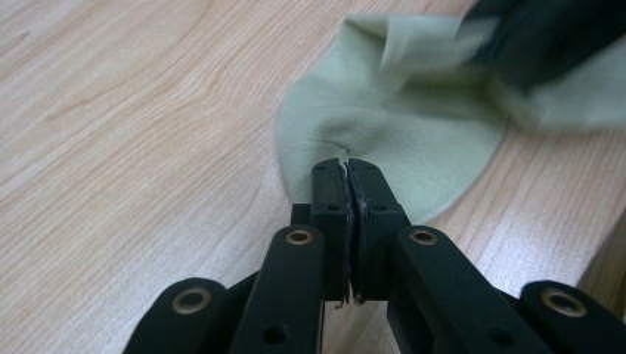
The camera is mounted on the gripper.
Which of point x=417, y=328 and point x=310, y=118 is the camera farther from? My answer is point x=310, y=118.
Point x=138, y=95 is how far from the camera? Somewhere near 14.1 centimetres.
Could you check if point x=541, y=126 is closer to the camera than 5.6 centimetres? No.
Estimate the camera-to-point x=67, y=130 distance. 13.5 centimetres, roughly.
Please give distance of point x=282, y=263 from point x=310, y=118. I get 6.0 centimetres.
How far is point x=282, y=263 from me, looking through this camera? Its depth is about 6.1 centimetres.
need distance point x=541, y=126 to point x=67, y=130 The distance is about 19.2 centimetres.
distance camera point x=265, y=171 I'd estimate 12.0 centimetres.
